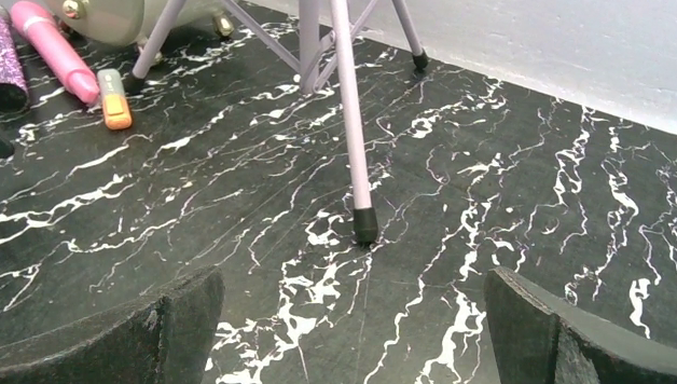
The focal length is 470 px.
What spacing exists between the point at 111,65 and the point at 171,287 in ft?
1.828

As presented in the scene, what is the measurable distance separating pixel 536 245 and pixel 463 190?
8.6 centimetres

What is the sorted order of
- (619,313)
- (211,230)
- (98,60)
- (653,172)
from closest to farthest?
(619,313) → (211,230) → (653,172) → (98,60)

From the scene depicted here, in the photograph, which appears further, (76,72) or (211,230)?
(76,72)

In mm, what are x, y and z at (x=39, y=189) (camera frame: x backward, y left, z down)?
(-415, 252, -1)

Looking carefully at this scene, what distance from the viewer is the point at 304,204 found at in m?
0.408

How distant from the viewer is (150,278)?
341 millimetres

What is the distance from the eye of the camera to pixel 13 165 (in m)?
0.438

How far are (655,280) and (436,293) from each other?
18.2cm

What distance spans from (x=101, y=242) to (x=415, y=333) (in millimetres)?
246

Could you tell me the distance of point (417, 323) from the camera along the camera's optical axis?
31.5 cm

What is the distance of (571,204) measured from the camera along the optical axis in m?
0.418

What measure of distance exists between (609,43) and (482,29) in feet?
0.524

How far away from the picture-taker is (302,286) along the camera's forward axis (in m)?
0.338

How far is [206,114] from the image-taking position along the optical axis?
0.518m

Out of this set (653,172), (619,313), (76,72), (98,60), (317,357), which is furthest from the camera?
(98,60)

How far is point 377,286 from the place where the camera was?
0.339 meters

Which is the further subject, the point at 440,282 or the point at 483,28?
the point at 483,28

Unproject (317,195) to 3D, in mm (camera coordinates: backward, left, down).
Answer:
(-417, 17, 4)

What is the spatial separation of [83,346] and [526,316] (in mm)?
91

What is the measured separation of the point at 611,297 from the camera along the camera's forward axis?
334 millimetres

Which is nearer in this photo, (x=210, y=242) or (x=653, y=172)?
(x=210, y=242)

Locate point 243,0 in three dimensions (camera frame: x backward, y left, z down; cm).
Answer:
(-80.0, 15.4, -31.3)
